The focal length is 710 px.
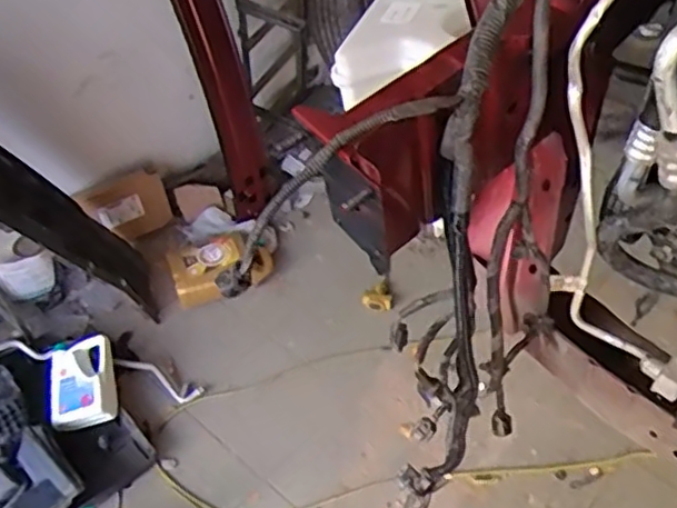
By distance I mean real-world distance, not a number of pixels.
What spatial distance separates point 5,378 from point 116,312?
35.1 centimetres

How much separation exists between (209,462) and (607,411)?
3.993 ft

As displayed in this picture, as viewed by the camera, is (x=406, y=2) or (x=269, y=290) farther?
(x=269, y=290)

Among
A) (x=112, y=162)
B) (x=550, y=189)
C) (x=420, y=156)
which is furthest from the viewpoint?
(x=112, y=162)

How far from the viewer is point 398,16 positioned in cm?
65.6

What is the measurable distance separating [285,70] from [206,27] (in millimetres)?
443

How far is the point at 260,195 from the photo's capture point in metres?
2.15

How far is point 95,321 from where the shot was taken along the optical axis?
1.95 m

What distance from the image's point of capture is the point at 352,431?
1694 mm

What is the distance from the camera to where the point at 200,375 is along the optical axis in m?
1.93

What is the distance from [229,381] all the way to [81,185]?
868 millimetres

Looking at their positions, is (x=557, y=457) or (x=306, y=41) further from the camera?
(x=306, y=41)

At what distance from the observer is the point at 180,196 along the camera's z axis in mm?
2103

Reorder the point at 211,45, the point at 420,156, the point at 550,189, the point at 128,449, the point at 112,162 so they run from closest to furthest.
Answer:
the point at 420,156 → the point at 550,189 → the point at 128,449 → the point at 211,45 → the point at 112,162

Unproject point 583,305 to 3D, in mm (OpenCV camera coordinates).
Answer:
(215, 45, 626)

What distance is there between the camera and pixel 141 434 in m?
1.68

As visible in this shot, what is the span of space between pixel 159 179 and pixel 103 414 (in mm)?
740

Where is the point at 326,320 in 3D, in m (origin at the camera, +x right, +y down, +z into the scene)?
(-0.036, 0.195, 2.092)

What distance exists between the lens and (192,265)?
194.6 cm

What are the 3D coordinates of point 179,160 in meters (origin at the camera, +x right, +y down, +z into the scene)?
(-0.526, -0.309, 2.364)

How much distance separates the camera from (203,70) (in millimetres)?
2018

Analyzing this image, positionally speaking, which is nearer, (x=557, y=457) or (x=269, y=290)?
(x=557, y=457)

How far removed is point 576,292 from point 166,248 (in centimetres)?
165.4
